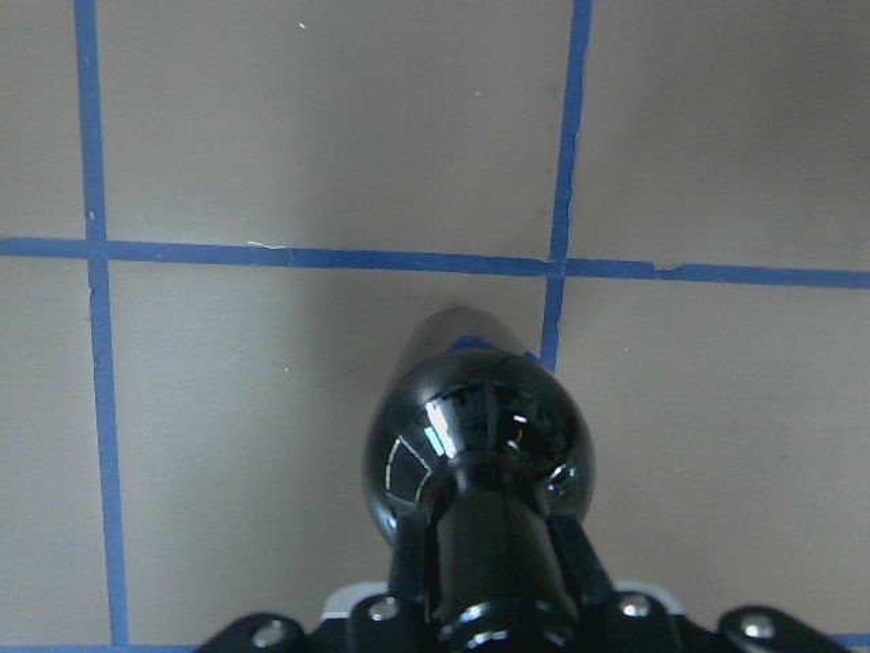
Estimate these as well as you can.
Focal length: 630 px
Does pointing the jaws straight at the glossy black wine bottle near (477, 437) require an upward or a downward shift in the gripper camera image? Reply in plain English.
Answer: Camera frame says up.
After a 0.4 inches push forward along its pointing axis, is the end effector still shy of the glossy black wine bottle near (477, 437)?
Answer: Yes
